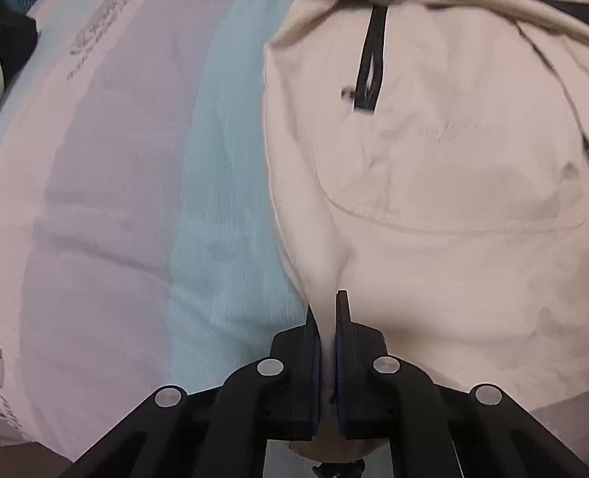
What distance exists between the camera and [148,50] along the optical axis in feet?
0.907

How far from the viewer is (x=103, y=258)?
0.656 ft

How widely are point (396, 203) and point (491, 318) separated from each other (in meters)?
0.086

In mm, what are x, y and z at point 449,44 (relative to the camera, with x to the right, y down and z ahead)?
(130, -169, 223)

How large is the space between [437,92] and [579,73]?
0.616 feet

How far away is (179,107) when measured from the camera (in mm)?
237

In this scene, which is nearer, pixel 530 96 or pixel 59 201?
pixel 530 96

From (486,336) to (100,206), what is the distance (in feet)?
0.885

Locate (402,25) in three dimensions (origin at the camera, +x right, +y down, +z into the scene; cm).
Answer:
(9.2, -19.3, 23.6)

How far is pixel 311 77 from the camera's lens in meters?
0.216

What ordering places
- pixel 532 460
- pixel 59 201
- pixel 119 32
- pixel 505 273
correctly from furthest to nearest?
pixel 119 32, pixel 59 201, pixel 505 273, pixel 532 460

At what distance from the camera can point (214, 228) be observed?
19.7cm

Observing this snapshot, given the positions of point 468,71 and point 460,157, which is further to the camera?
point 468,71

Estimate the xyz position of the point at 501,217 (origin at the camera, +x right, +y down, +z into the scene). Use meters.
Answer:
(0.124, -0.012, 0.169)

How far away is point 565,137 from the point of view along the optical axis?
0.176m

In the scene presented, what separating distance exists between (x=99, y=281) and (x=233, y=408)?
178 millimetres

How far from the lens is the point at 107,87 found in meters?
0.265

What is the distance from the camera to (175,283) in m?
0.189

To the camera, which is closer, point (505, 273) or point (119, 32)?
point (505, 273)

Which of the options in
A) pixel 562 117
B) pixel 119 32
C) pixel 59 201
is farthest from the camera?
pixel 119 32

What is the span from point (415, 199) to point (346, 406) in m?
0.140

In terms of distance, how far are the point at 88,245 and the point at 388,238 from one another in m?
0.205

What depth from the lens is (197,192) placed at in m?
0.207
